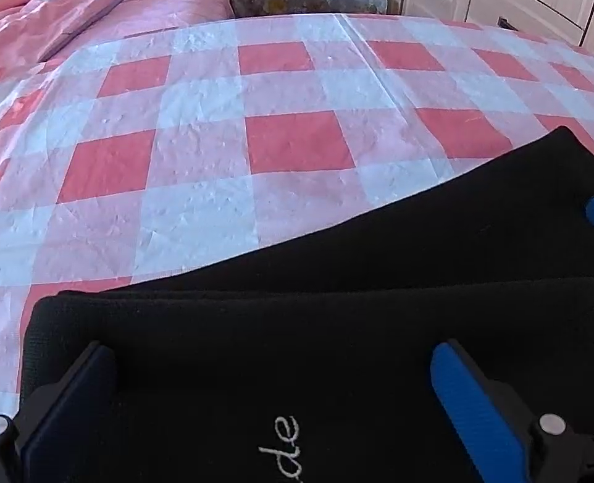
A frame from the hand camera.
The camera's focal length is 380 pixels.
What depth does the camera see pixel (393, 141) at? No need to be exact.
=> About 22 cm.
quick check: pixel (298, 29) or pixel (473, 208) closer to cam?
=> Pixel (473, 208).
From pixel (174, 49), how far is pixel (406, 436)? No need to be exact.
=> About 33 cm.
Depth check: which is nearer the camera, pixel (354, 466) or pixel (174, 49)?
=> Pixel (354, 466).
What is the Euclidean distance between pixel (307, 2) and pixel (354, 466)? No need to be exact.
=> About 134 cm.
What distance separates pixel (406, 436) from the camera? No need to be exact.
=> About 10 cm.
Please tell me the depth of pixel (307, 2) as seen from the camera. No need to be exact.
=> About 111 cm.
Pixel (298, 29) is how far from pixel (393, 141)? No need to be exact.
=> About 17 cm.
